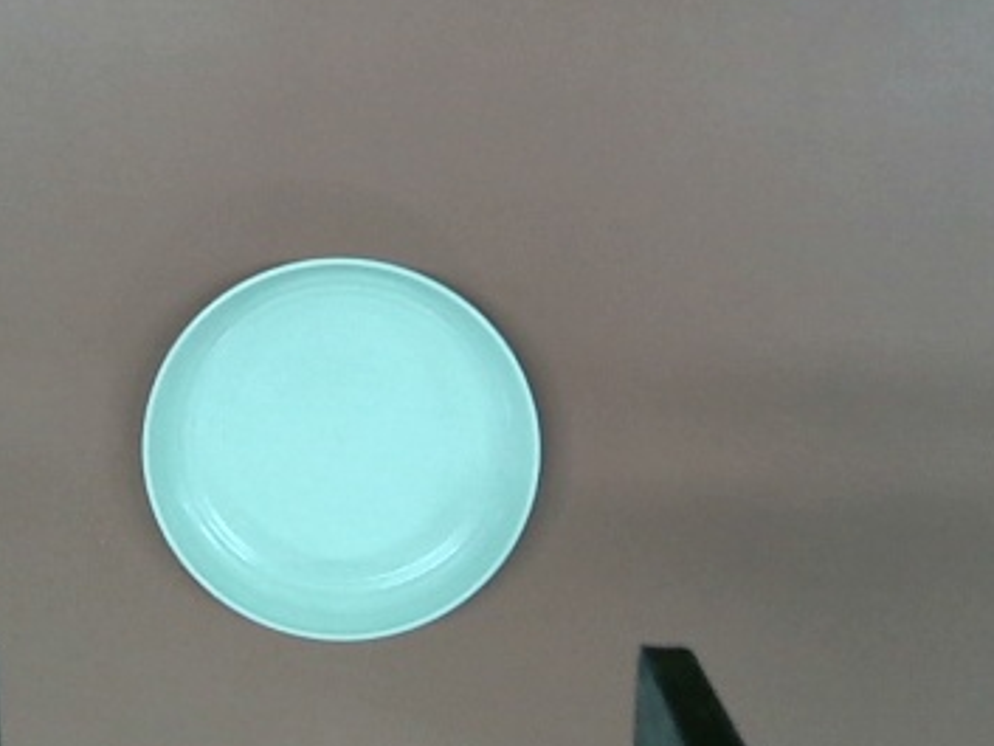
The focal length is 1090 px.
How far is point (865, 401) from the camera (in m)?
0.56
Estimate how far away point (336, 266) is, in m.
0.53
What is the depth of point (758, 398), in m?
0.56
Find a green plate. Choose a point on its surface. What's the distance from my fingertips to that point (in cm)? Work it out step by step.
Where the fingertips would meet: at (326, 671), depth ≈ 16.4 cm
Green plate: at (344, 432), depth ≈ 56.3 cm
Ahead = object depth - fingertip depth = 56.3 - 16.4 = 39.9 cm
Right of the fingertips ≈ -1.7 cm
Down from the fingertips ≈ 2.1 cm
Total distance = √(ahead² + right² + down²) = √(39.9² + (-1.7)² + 2.1²) = 40.0 cm
